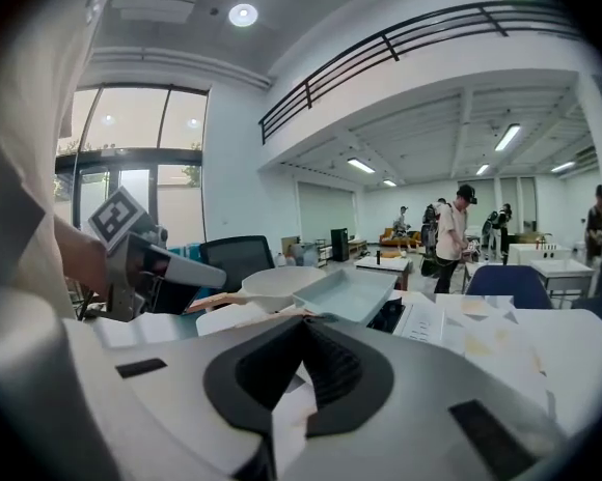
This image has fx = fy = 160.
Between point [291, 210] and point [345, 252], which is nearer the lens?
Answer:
point [291, 210]
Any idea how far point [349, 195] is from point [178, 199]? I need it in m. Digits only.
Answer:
5.79
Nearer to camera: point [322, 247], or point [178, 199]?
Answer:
point [178, 199]
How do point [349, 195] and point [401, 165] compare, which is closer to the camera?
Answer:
point [401, 165]
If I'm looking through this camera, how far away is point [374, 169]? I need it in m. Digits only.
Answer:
3.73
